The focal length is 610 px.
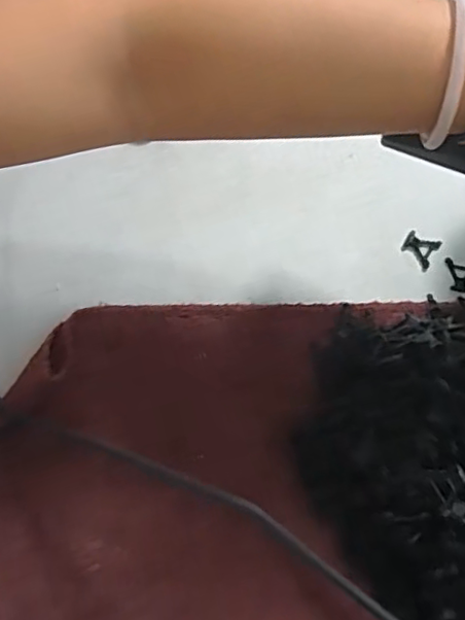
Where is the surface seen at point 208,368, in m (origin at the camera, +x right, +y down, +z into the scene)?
(-0.015, 0.032, 0.365)

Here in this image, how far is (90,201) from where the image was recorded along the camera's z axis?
377 millimetres

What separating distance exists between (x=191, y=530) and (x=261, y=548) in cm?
3.9

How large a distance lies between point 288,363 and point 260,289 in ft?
0.15

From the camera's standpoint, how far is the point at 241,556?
35.9 centimetres

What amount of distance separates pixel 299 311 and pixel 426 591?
0.498 feet

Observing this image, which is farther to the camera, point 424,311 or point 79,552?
point 424,311

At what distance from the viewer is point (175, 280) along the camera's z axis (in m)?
0.38

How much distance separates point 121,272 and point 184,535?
15.2cm

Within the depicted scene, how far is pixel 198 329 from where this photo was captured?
369 mm

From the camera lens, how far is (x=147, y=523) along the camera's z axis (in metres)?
0.35

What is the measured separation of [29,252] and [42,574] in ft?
0.58

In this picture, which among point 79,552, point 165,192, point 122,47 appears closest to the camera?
point 122,47

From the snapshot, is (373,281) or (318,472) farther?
(373,281)

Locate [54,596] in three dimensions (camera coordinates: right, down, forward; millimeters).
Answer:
(-96, 149, 341)

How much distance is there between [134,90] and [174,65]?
1.8 cm

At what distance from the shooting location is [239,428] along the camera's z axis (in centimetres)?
36.3

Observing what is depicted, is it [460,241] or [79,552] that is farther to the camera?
[460,241]

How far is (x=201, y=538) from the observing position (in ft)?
1.17

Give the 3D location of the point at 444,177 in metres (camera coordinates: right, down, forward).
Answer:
(0.140, -0.090, 0.414)

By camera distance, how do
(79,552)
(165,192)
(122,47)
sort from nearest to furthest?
(122,47) < (79,552) < (165,192)

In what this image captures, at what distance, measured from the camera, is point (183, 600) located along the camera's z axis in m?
0.35

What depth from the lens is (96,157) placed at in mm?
381
